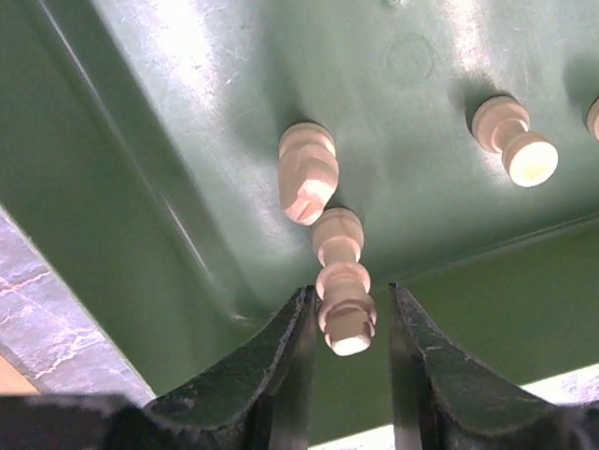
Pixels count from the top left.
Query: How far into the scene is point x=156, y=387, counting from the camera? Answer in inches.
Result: Roughly 5.6 inches
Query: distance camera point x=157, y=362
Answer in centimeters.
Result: Roughly 14.8 centimeters
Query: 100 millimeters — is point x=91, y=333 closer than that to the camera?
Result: No
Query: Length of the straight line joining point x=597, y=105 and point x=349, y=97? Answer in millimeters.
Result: Roughly 78 millimeters
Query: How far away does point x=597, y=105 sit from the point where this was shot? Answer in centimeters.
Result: Roughly 15.9 centimeters
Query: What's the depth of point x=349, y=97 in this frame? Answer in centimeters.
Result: Roughly 16.1 centimeters
